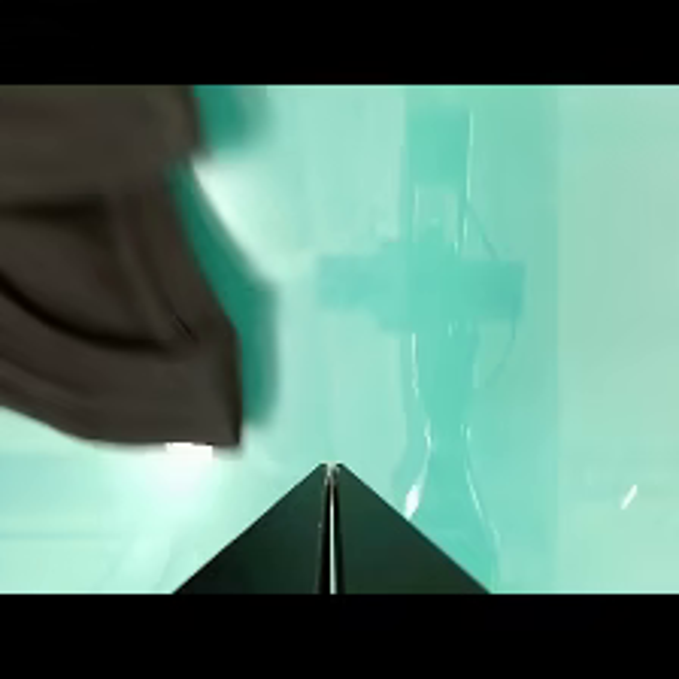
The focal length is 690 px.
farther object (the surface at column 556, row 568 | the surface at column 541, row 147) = The surface at column 556, row 568.
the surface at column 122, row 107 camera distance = 25.4 centimeters.
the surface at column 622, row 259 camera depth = 25.8 centimeters.
